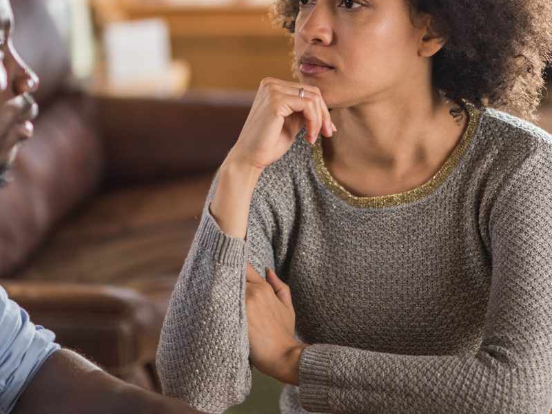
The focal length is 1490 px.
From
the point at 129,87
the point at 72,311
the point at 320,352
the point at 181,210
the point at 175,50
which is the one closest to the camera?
the point at 320,352

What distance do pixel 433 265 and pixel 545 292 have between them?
0.17 m

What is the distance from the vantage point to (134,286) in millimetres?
2983

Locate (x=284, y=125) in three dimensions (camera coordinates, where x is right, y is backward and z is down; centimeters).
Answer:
(1, -168, -9)

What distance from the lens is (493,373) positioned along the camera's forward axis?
4.98 ft

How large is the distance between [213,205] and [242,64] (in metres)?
4.35

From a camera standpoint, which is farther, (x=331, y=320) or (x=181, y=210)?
(x=181, y=210)

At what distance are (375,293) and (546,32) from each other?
0.40m

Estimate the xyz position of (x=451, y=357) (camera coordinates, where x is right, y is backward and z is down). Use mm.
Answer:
(180, -1530, 155)

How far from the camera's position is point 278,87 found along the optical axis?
65.6 inches

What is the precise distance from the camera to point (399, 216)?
172 cm

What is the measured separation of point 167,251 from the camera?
10.6 ft

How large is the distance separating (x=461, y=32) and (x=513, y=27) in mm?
84

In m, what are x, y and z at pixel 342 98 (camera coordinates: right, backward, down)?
(0.08, -1.71, -0.13)

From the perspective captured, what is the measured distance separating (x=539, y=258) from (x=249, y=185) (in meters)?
0.32

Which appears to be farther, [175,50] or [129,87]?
[175,50]

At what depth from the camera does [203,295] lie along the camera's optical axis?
162 cm

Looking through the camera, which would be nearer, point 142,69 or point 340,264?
point 340,264

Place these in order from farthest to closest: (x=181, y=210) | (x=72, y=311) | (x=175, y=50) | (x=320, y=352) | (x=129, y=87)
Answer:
1. (x=175, y=50)
2. (x=129, y=87)
3. (x=181, y=210)
4. (x=72, y=311)
5. (x=320, y=352)

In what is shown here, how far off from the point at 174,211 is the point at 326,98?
189cm

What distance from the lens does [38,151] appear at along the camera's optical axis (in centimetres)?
355

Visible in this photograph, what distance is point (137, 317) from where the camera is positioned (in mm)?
2418

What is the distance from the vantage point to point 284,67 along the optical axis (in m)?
5.87
